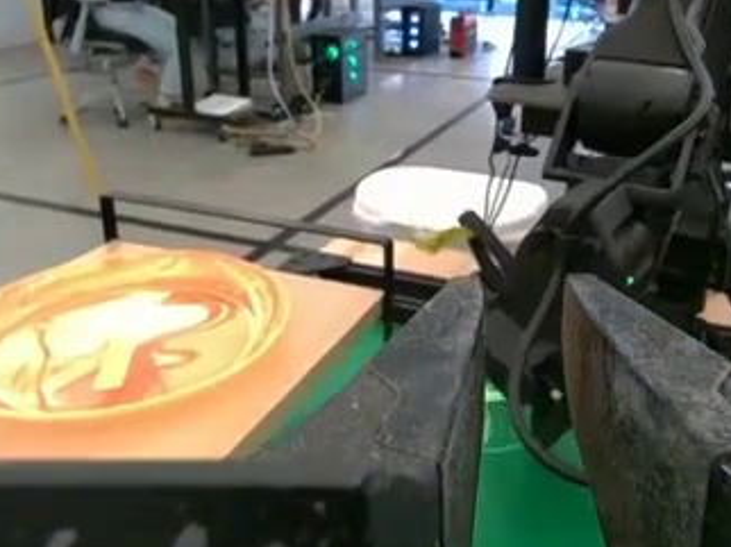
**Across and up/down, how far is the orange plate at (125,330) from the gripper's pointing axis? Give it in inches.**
left 6.8; down 5.2

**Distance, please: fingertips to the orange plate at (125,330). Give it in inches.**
12.1

